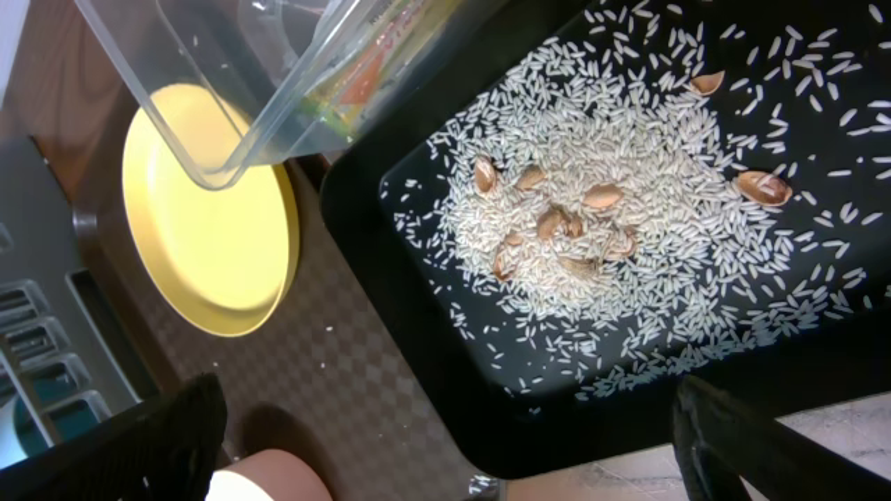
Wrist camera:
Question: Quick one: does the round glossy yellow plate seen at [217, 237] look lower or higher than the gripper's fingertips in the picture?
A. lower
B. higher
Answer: B.

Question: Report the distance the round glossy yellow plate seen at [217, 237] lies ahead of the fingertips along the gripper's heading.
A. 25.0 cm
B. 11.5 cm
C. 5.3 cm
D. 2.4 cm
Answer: A.

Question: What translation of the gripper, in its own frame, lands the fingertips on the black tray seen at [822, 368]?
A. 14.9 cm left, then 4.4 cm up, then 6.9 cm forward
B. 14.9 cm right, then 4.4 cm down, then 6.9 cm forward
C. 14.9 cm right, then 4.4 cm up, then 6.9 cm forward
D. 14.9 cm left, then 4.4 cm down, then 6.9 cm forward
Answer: B.

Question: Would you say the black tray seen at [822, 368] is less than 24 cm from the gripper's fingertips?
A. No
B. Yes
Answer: B.

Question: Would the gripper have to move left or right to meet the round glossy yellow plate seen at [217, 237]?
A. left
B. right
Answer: A.

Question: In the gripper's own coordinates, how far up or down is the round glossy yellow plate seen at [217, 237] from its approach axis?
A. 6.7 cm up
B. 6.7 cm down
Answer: B.

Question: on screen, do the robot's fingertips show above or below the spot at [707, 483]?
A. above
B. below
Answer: A.

